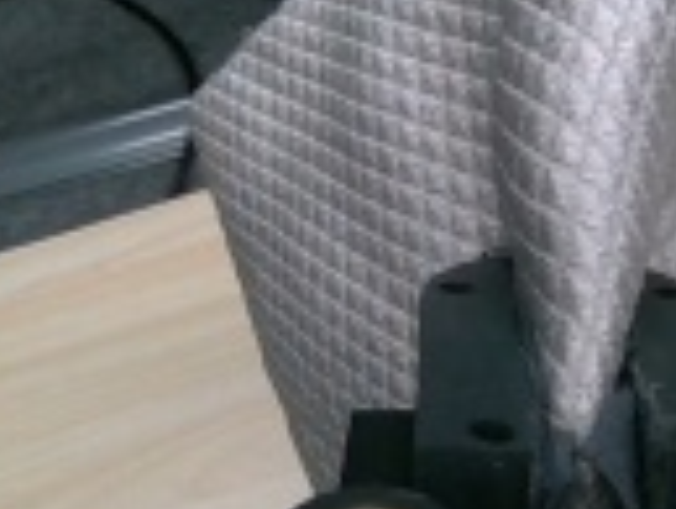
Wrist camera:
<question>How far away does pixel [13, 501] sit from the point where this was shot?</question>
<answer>Approximately 36.4 cm</answer>
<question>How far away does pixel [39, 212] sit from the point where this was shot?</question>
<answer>Approximately 127.3 cm</answer>
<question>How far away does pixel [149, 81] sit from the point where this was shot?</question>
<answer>Approximately 135.1 cm</answer>
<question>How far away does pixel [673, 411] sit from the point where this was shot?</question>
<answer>Approximately 8.0 cm</answer>
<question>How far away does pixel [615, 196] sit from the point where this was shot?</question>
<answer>Approximately 9.4 cm</answer>
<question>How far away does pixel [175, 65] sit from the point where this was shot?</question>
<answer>Approximately 135.3 cm</answer>
